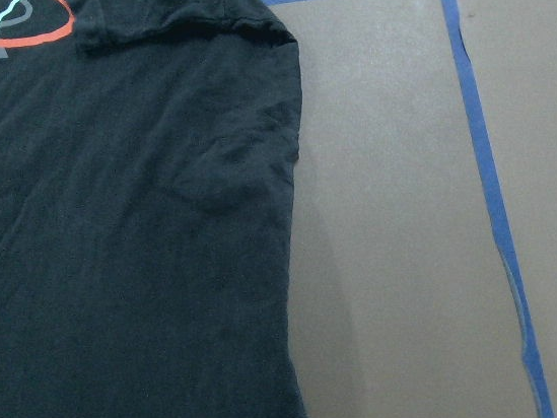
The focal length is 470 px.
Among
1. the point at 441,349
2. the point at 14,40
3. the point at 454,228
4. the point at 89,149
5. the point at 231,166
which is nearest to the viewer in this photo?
the point at 441,349

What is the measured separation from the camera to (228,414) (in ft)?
0.790

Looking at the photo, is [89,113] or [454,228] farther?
[89,113]

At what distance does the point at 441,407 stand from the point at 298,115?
0.614 ft

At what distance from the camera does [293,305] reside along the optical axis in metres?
0.263

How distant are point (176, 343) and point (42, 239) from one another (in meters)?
0.110

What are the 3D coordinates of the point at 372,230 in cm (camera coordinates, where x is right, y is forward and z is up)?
(5.5, 27.1, -1.3)

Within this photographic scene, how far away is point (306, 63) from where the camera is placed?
1.035ft

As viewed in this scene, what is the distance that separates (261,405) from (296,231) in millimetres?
97

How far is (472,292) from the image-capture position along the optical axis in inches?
9.95

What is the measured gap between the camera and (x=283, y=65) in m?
0.312

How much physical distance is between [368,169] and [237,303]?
0.112m

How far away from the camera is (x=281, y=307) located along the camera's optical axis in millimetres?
250

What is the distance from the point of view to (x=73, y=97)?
32.5 cm

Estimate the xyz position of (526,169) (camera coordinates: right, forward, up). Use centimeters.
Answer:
(14.5, 27.2, 2.3)

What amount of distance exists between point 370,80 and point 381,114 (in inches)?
1.01

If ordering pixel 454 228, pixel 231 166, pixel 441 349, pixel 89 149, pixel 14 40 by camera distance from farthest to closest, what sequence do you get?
1. pixel 14 40
2. pixel 89 149
3. pixel 231 166
4. pixel 454 228
5. pixel 441 349

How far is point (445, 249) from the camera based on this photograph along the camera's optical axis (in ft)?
0.861

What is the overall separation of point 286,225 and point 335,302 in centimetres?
5.1

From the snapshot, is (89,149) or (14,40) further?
(14,40)

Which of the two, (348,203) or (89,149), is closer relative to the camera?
(348,203)

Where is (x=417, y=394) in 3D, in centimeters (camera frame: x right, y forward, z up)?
(7.2, 23.9, -9.6)

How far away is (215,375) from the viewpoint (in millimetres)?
249
